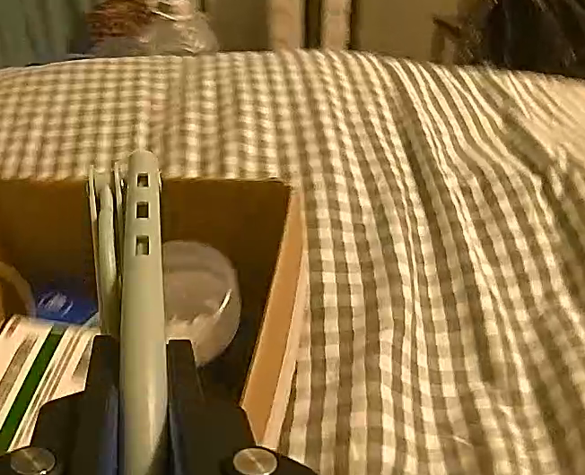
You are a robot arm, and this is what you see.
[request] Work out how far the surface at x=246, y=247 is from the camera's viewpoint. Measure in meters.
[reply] around 0.314 meters
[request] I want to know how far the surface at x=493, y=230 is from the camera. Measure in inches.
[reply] around 16.8 inches
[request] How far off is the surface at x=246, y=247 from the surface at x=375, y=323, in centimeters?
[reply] around 9.8 centimeters
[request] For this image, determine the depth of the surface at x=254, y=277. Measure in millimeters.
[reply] around 326 millimeters
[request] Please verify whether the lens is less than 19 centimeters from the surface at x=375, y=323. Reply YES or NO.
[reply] NO
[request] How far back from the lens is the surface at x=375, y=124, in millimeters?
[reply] around 524 millimeters
